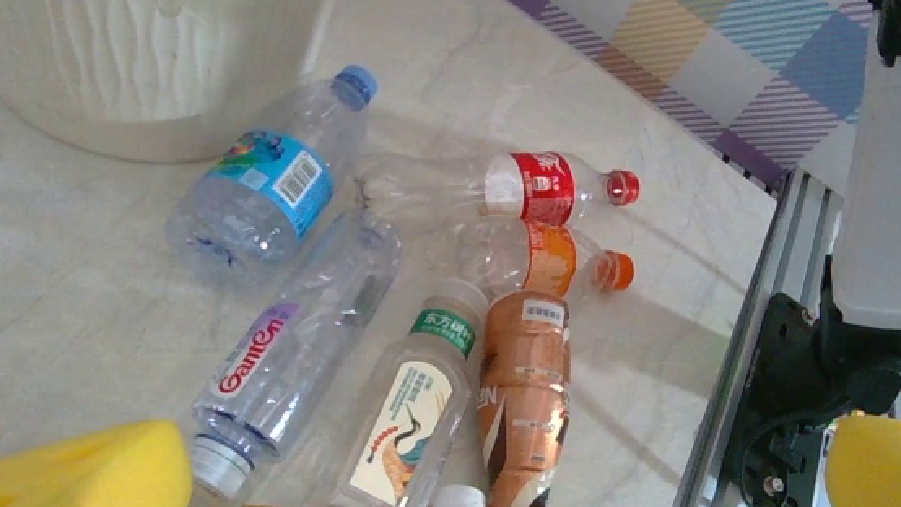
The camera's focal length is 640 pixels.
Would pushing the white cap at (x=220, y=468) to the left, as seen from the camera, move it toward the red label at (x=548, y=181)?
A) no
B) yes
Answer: A)
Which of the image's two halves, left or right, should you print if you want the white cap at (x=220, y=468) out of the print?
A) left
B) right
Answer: B)
